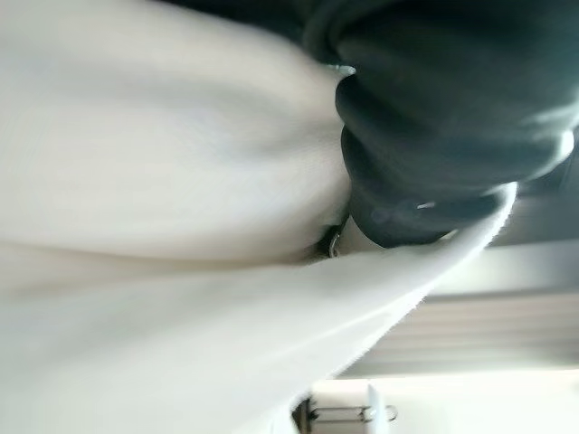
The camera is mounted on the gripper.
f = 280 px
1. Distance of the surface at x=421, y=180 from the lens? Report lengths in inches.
The camera is 2.5 in from the surface at x=421, y=180.
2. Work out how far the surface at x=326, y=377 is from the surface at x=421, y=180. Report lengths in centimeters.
About 7.3 cm apart.
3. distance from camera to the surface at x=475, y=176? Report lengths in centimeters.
The camera is 5.3 cm from the surface at x=475, y=176.
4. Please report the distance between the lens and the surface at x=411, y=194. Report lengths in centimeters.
That's 6.9 cm.
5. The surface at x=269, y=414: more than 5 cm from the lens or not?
yes
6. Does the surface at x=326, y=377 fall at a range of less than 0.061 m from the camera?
no
